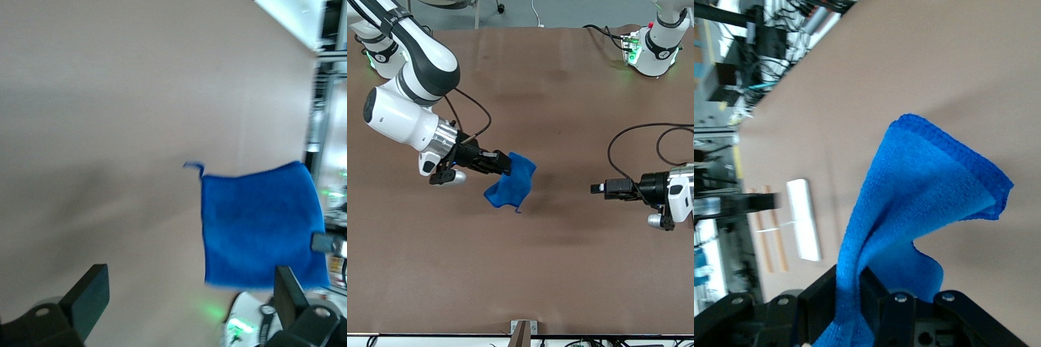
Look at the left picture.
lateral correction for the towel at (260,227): right
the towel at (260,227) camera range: 0.346 m
